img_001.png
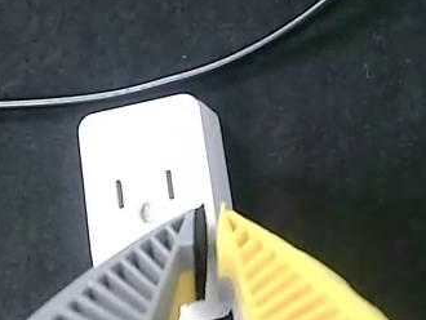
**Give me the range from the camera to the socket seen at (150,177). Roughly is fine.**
around 0.13 metres

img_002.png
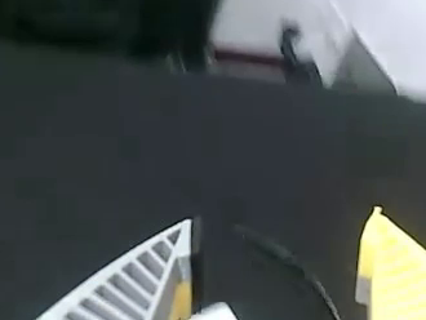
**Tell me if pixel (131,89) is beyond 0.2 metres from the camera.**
yes

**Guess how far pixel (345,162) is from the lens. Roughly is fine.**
around 0.41 metres

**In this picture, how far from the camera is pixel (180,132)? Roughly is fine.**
around 0.40 metres

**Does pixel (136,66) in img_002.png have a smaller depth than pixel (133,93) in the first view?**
no

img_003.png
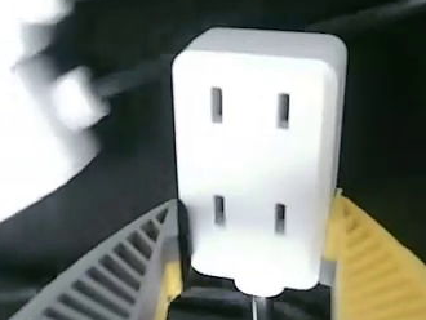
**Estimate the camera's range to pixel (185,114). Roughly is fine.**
around 0.11 metres

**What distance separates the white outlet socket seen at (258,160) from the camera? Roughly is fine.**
around 0.11 metres

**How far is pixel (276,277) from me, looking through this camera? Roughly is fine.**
around 0.12 metres

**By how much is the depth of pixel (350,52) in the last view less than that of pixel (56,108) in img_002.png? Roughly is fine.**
0.27 metres

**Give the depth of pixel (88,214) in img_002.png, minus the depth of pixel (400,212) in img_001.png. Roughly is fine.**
0.19 metres

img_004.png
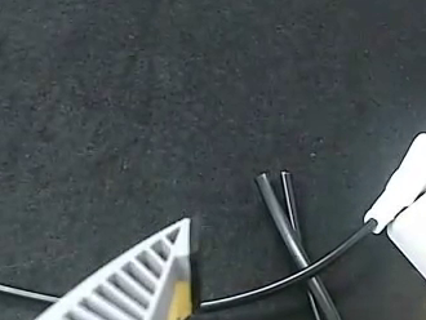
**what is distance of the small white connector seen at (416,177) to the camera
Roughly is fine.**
around 0.20 metres

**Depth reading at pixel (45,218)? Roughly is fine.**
around 0.20 metres

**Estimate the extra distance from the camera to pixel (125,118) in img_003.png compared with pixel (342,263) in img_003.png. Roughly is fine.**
around 0.03 metres

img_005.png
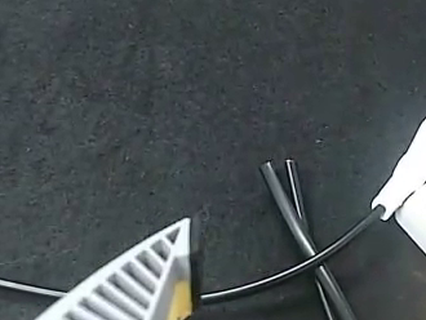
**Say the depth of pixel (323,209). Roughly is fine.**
around 0.20 metres

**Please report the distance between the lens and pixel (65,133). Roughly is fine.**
around 0.21 metres

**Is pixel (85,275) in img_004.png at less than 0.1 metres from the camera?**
no

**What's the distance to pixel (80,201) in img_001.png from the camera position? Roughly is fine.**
around 0.15 metres

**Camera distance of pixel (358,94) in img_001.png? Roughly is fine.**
around 0.14 metres

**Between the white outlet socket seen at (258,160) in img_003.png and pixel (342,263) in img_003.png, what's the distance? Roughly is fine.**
around 0.02 metres

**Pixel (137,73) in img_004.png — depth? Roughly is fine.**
around 0.23 metres

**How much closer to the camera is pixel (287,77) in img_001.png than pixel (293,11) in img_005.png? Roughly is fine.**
0.10 metres

